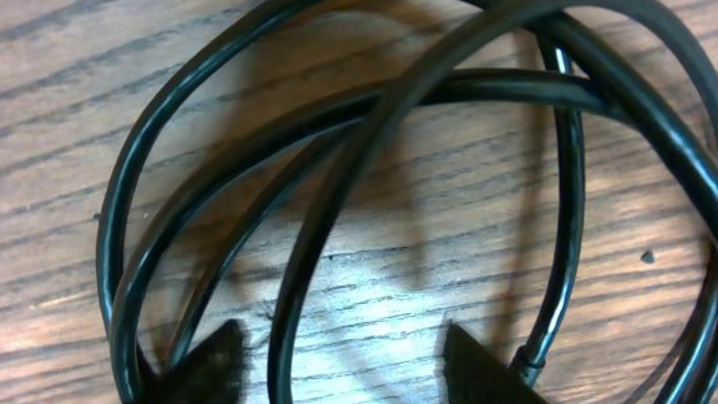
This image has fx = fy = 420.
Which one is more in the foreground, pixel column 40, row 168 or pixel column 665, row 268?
Pixel column 40, row 168.

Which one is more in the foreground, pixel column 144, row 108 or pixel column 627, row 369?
Pixel column 144, row 108.

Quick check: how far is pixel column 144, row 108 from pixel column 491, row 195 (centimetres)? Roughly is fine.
8 cm.

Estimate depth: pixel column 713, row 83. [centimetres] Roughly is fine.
9 cm.

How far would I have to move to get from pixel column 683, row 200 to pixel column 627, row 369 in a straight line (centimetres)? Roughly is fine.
5 cm.

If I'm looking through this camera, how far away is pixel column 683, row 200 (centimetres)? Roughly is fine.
11 cm.

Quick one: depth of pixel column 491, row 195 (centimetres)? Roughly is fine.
10 cm.

